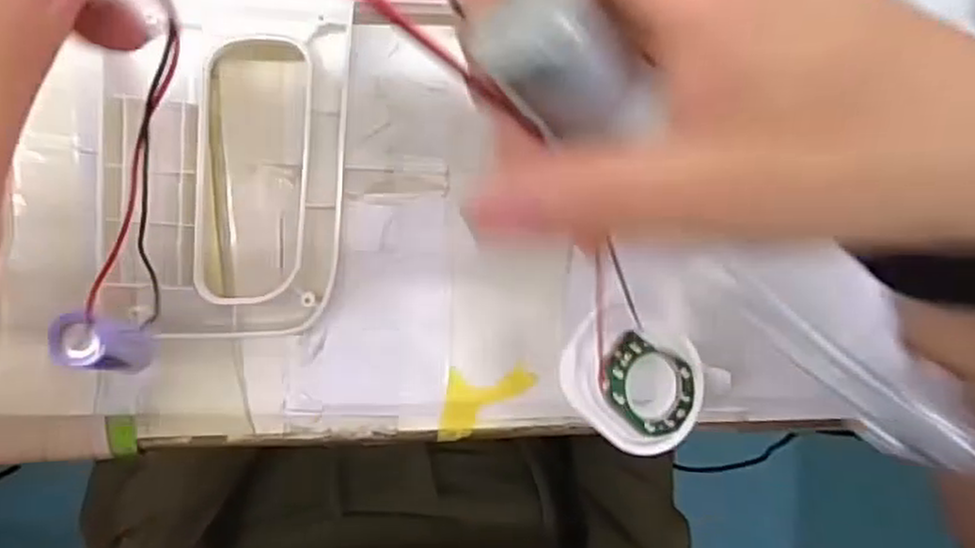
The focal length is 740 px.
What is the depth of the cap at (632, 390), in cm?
26.1
